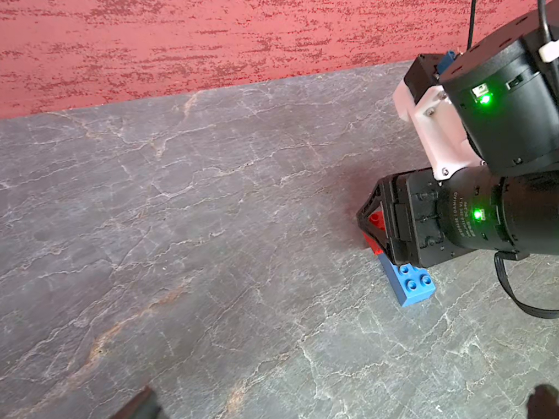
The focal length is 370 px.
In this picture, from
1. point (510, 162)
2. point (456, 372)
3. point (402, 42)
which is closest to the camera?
point (510, 162)

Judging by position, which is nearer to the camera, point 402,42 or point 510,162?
point 510,162

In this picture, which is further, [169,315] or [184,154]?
[184,154]

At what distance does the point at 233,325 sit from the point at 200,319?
28 mm

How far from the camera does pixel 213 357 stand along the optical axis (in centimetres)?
31.6

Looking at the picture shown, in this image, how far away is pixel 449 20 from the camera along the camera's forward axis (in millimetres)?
530

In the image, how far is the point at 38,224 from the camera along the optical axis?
15.02 inches

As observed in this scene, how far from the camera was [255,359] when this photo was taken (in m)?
0.315

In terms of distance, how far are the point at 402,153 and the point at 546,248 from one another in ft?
0.927

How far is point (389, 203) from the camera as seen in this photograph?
0.911ft

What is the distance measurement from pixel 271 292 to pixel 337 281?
6.3cm

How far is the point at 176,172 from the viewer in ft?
1.382

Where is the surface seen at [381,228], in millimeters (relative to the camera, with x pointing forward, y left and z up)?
(329, -94, -16)

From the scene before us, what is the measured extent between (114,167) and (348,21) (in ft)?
1.103

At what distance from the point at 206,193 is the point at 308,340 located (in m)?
0.177

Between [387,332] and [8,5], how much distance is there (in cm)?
45.1

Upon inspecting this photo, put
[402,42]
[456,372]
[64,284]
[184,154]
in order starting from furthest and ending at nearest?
[402,42] > [184,154] > [64,284] > [456,372]

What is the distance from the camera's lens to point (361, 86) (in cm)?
52.3

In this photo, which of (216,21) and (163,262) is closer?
(163,262)

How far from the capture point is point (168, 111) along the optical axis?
473 mm

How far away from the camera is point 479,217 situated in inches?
8.76

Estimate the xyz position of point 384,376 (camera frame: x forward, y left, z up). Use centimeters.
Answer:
(30.6, -9.0, -13.1)

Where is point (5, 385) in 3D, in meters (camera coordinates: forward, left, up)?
(0.307, 0.188, -0.116)
